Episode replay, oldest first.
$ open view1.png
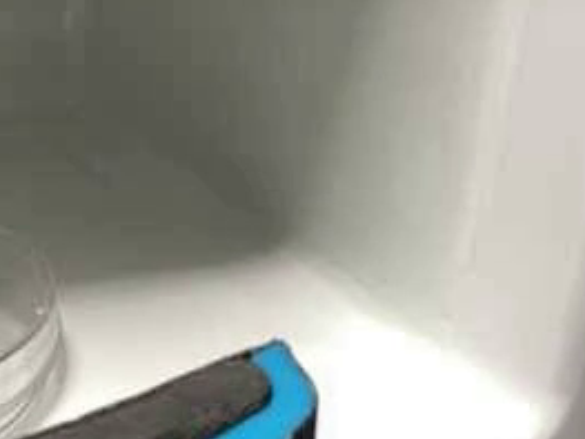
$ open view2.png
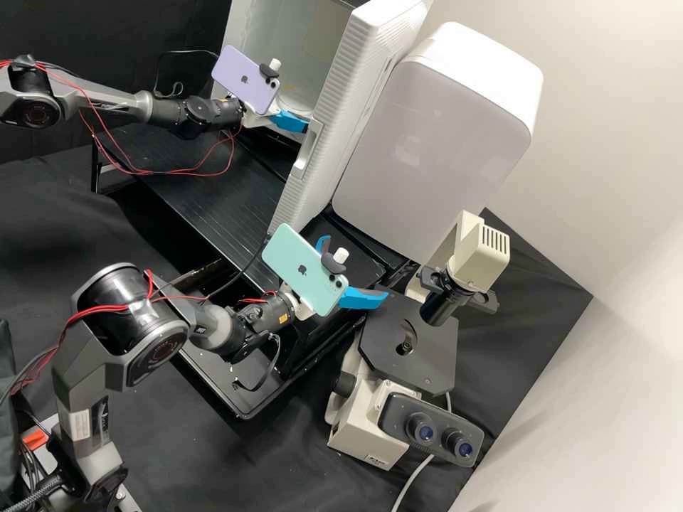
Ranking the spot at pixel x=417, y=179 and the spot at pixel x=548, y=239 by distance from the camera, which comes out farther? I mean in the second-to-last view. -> The spot at pixel x=417, y=179 is further.
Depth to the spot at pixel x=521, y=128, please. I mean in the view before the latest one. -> Maybe 211 mm.
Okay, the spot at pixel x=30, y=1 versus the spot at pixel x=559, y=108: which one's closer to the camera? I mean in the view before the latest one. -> The nearer one is the spot at pixel x=559, y=108.
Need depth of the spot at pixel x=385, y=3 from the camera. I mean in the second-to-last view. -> Estimated at 247 mm.
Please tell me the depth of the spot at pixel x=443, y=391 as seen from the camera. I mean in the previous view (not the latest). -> About 231 mm from the camera.
